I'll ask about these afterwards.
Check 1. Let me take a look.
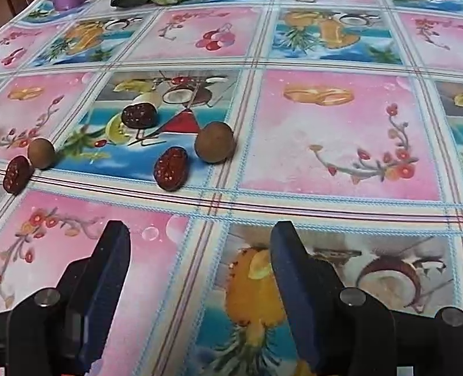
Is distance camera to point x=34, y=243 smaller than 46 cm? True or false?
True.
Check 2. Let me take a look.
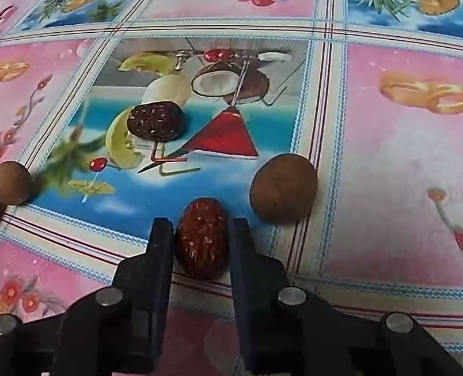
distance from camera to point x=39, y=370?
6.8 cm.
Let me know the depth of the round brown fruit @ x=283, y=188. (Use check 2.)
12.1 cm.
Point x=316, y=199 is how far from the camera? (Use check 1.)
19.8 cm.
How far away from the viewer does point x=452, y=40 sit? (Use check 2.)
17.1 cm.
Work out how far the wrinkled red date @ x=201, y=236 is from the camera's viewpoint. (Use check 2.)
12.2 cm.
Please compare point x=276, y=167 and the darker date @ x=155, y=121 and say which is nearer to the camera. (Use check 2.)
Point x=276, y=167.
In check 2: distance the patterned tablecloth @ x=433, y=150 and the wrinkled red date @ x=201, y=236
10.6 cm.
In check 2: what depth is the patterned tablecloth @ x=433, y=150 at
13.9 cm.
